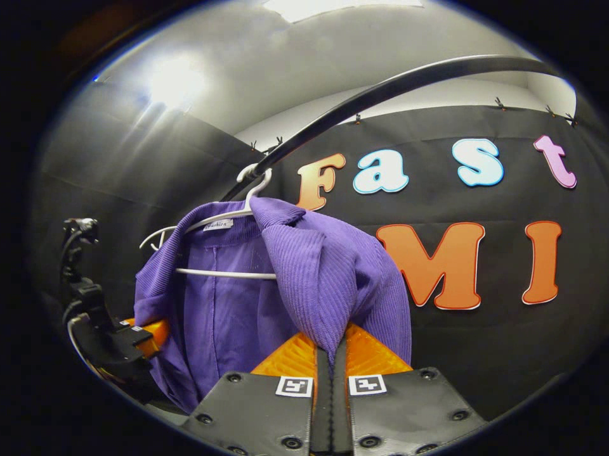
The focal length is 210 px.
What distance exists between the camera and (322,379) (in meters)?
0.07

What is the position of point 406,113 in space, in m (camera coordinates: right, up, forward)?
(0.529, 0.713, 0.835)

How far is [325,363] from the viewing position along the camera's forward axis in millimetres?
82

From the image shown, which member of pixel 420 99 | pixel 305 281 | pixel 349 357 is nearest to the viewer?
pixel 349 357

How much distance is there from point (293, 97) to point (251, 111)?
56.2 cm

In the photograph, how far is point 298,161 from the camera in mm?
1223

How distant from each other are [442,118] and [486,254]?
2.483ft

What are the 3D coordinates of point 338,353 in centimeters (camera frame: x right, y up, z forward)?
(1.6, -7.7, 8.9)

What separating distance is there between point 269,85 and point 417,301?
2345 millimetres

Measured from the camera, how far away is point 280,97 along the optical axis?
178.6 centimetres

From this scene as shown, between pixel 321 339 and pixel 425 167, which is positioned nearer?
pixel 321 339

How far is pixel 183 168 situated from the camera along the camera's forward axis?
40.81 inches

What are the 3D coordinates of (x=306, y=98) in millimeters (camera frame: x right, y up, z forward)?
(-23, 1576, 1775)

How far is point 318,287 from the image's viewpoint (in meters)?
0.12

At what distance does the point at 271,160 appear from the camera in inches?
11.12

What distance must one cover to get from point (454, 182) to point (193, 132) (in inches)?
58.10

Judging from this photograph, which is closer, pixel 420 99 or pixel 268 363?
pixel 268 363

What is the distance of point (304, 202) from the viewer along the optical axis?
1.05 meters

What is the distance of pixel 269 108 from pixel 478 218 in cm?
234.3

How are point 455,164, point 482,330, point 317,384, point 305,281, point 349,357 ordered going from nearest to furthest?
point 317,384 < point 349,357 < point 305,281 < point 482,330 < point 455,164

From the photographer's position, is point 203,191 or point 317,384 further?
point 203,191

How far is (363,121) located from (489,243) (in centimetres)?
98.5

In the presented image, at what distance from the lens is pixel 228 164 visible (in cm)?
122.2
